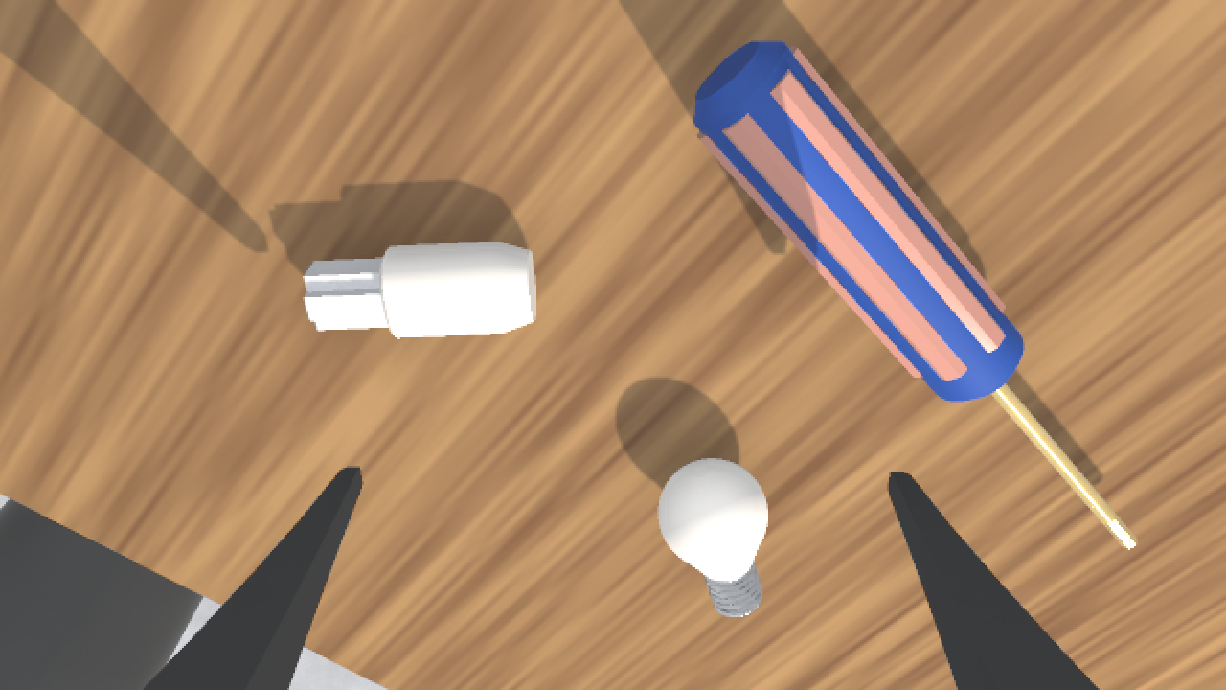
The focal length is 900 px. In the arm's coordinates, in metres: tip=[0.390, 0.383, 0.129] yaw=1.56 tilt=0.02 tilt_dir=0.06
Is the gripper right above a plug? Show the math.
Plug: pixel (426, 290)
Spot straight below the gripper: (624, 380)
Offset right in the image ≈ -0.036 m
Offset up in the image ≈ 0.028 m
Image right, in the arm's axes = (cos(yaw), sin(yaw)) = (cos(1.56), sin(1.56)) = (0.011, 1.000)
Image up, in the arm's axes = (-sin(yaw), cos(yaw)) = (-1.000, 0.011)
Move = offset right * image right + offset up * image up = -0.036 * (0.011, 1.000) + 0.028 * (-1.000, 0.011) = (-0.028, -0.036) m
Target = tip + move = (0.390, 0.383) + (-0.028, -0.036) = (0.362, 0.347) m
Length of the move = sqrt((-0.028)^2 + (-0.036)^2) = 0.046 m
Lined up (within 0.02 m)? 0.046 >= 0.02, so no
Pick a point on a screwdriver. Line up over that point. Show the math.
Screwdriver: pixel (868, 234)
Spot straight below the gripper: (624, 380)
Offset right in the image ≈ 0.041 m
Offset up in the image ≈ 0.041 m
Image right, in the arm's axes = (cos(yaw), sin(yaw)) = (cos(1.56), sin(1.56)) = (0.011, 1.000)
Image up, in the arm's axes = (-sin(yaw), cos(yaw)) = (-1.000, 0.011)
Move = offset right * image right + offset up * image up = 0.041 * (0.011, 1.000) + 0.041 * (-1.000, 0.011) = (-0.041, 0.041) m
Target = tip + move = (0.390, 0.383) + (-0.041, 0.041) = (0.349, 0.424) m
Length of the move = sqrt((-0.041)^2 + 0.041^2) = 0.058 m
Lined up already (within 0.02 m)? 0.058 >= 0.02, so no
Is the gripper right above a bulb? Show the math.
Bulb: pixel (717, 529)
Spot straight below the gripper: (624, 380)
Offset right in the image ≈ 0.019 m
Offset up in the image ≈ -0.022 m
Image right, in the arm's axes = (cos(yaw), sin(yaw)) = (cos(1.56), sin(1.56)) = (0.011, 1.000)
Image up, in the arm's axes = (-sin(yaw), cos(yaw)) = (-1.000, 0.011)
Move = offset right * image right + offset up * image up = 0.019 * (0.011, 1.000) + (-0.022) * (-1.000, 0.011) = (0.022, 0.019) m
Target = tip + move = (0.390, 0.383) + (0.022, 0.019) = (0.412, 0.402) m
Length of the move = sqrt(0.022^2 + 0.019^2) = 0.029 m
Lined up (within 0.02 m)? 0.029 >= 0.02, so no
